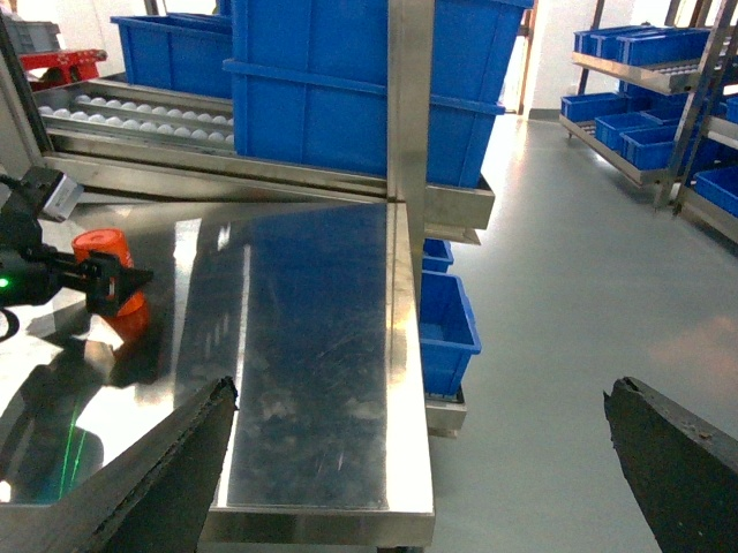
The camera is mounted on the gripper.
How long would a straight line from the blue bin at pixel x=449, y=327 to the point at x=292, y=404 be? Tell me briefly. Around 38.5 inches, point to point.
